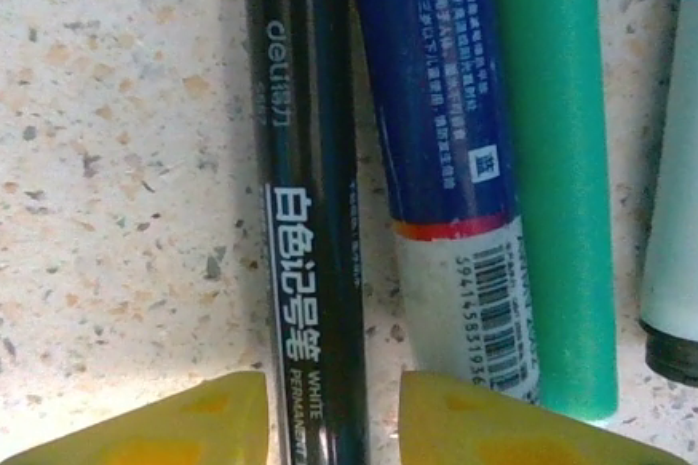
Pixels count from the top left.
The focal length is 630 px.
Q: To hold on to the green pen seen at (539, 101) for as long as possible while panning, which way should the camera go, left or right? Format: JSON
A: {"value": "right"}
Q: If this photo were mirrored by mistake, on which side of the blue-labelled pen seen at (427, 69) would the green pen seen at (539, 101) appear, right or left? Format: JSON
A: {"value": "left"}
